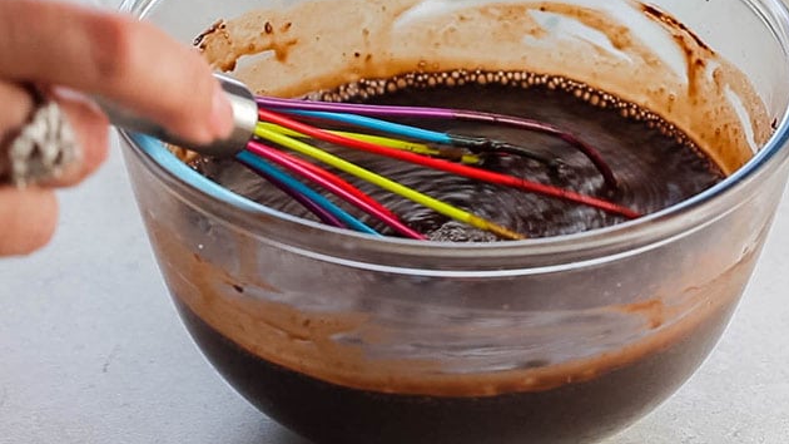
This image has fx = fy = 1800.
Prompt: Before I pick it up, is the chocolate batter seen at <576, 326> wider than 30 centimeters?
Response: no

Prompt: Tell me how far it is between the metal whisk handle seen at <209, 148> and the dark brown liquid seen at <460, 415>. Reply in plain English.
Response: About 10.5 centimeters apart.

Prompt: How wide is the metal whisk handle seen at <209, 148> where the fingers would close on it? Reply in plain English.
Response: Somewhere near 2.2 centimeters.

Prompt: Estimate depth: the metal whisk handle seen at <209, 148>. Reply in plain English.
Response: Around 48.9 centimeters.

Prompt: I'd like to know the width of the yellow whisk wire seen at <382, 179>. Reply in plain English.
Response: 0.3 centimeters

